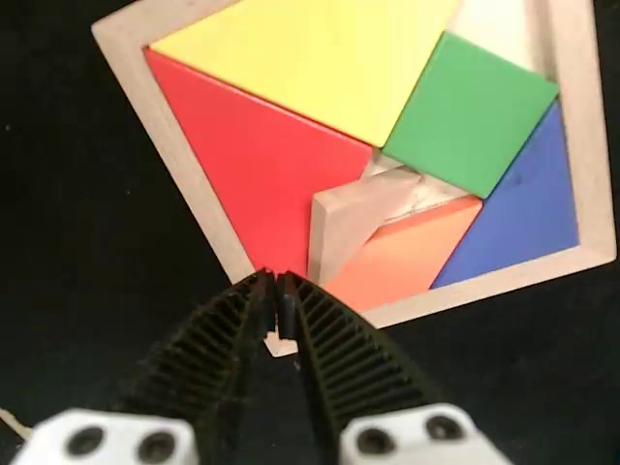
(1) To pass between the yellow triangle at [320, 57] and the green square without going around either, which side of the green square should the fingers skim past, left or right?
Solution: Left.
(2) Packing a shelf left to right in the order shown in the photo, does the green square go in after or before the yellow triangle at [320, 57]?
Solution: After.
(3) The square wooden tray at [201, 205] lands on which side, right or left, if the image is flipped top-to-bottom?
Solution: Left.
